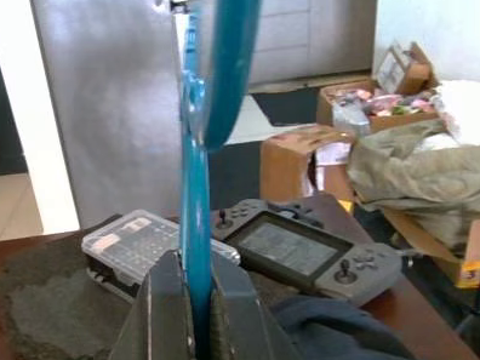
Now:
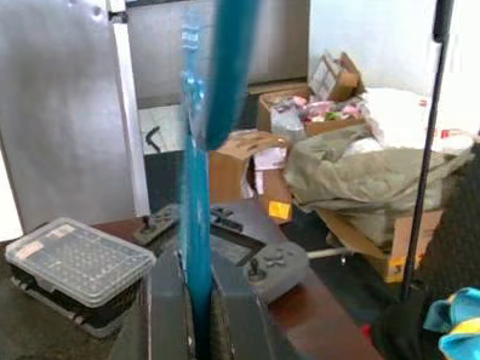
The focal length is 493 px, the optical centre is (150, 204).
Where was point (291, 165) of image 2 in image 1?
[355, 161]
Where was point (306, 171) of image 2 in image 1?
[372, 168]
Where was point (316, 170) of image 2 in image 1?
[384, 167]
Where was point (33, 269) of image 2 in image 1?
[111, 262]
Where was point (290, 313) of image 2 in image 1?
[385, 318]
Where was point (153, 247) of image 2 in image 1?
[232, 243]
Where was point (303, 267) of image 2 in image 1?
[395, 270]
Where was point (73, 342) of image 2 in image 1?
hidden
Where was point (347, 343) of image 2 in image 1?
[449, 355]
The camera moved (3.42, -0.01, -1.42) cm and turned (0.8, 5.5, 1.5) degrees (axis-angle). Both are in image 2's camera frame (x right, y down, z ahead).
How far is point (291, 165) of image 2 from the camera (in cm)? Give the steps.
Match in image 1: (355, 161)
Lens distortion: small
With the camera's turn undone = (355, 161) rotated by (-0.8, -5.5, -1.5) degrees = (300, 165)
Disparity in x = 300 - 291 = 9 px, too small to triangulate
Depth ≈ 171.2 cm
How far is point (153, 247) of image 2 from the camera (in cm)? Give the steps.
Match in image 1: (232, 243)
Lens distortion: small
With the camera's turn undone = (232, 243) rotated by (-0.8, -5.5, -1.5) degrees = (185, 248)
Disparity in x = 185 - 153 = 32 px
Pixels from centre = 185 - 150 = 35 px
Depth = (focal length * move right - pixels from centre * move ahead) / disparity = (493 * 3.42 - 35 * (-1.42)) / 32 = (1686.06 - (-49.7)) / 32 = 1735.76 / 32 = 54.2 cm
